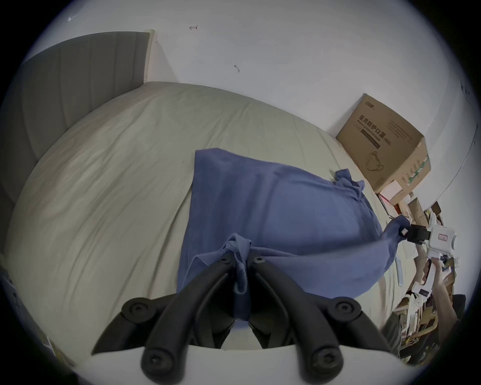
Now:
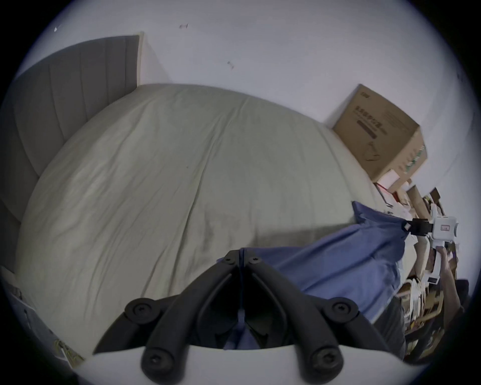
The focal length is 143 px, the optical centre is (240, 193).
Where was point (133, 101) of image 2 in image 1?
[137, 96]
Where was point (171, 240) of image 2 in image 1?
[157, 235]
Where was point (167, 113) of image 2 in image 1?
[169, 109]
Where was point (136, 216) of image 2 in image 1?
[124, 207]
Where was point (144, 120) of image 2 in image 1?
[146, 114]
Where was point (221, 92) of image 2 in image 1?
[226, 94]
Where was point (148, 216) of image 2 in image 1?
[136, 207]
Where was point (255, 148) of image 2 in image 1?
[255, 148]
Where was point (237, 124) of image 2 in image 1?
[239, 125]
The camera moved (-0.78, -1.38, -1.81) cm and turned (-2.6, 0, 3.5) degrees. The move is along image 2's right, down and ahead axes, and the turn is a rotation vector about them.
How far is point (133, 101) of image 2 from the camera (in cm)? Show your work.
In image 1: (137, 96)
Lens distortion: too large to triangulate
Estimated depth ≈ 41.9 cm
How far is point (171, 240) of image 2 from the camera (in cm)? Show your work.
In image 1: (157, 235)
Lens distortion: too large to triangulate
Estimated depth ≈ 19.1 cm
